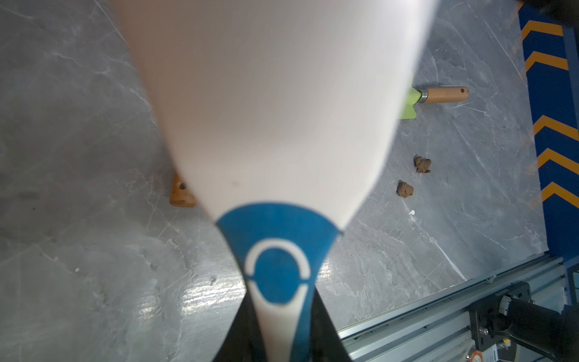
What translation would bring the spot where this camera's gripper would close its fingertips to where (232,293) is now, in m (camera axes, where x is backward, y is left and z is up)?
(-0.110, 0.052, -0.060)

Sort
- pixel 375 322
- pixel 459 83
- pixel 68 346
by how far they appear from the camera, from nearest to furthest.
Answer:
pixel 68 346
pixel 375 322
pixel 459 83

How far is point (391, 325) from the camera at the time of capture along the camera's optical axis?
290 millimetres

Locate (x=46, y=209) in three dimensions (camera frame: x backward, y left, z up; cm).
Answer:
(-15.8, 18.5, -2.3)

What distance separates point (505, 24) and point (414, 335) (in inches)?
26.94

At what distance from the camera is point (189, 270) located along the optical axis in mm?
193

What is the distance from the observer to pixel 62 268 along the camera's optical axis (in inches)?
6.26

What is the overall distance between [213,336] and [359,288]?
0.596 feet

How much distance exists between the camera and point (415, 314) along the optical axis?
30.8 centimetres

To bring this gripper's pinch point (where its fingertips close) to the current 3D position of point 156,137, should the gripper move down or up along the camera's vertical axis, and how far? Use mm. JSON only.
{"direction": "up", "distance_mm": 86}

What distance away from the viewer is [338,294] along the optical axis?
0.831ft

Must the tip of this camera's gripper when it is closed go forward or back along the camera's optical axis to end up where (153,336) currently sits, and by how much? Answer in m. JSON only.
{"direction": "forward", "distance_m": 0.083}

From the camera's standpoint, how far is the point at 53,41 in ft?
0.55

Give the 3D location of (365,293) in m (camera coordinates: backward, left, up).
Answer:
(-0.270, -0.111, -0.145)

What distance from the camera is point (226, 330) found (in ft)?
0.66

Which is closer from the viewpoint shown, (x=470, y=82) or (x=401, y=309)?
(x=401, y=309)

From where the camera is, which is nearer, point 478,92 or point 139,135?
point 139,135

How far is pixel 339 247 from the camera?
25.9 cm

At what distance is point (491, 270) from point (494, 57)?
1.413ft

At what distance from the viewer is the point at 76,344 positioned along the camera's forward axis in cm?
15.9

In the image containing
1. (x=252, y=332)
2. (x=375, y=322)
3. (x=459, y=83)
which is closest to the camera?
(x=252, y=332)

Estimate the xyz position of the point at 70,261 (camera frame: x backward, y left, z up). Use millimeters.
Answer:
(-161, 169, -62)

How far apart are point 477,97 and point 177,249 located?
58.5 cm

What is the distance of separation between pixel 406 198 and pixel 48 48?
430mm

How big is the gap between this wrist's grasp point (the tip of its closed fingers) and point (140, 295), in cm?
15.5

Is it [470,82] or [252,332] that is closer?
[252,332]

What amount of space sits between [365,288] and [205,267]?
0.679ft
